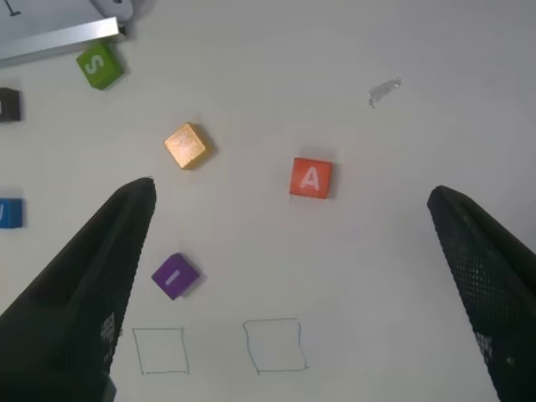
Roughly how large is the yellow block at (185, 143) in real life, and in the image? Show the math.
Actual size ≈ 3.2 cm
Edge pixels: (176, 131), (198, 160)
Size in the image = sqrt((198 - 176)^2 + (160 - 131)^2) = 36 px
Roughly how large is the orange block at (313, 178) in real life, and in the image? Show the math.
Actual size ≈ 3.1 cm
Edge pixels: (291, 175), (330, 181)
Size in the image = sqrt((330 - 291)^2 + (181 - 175)^2) = 39 px
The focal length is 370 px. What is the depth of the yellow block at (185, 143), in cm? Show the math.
Distance = focal length * actual size / size in the image = 370 * 3.2 / 36 = 32.9 cm
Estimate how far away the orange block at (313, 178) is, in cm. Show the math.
Distance = focal length * actual size / size in the image = 370 * 3.1 / 39 = 29.4 cm
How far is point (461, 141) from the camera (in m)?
0.29
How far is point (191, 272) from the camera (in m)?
0.33
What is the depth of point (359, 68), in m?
0.30
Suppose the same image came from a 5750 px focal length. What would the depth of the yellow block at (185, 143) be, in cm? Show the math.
Distance = focal length * actual size / size in the image = 5750 * 3.2 / 36 = 511.1 cm
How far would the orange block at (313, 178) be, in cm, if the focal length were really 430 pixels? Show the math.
Distance = focal length * actual size / size in the image = 430 * 3.1 / 39 = 34.2 cm
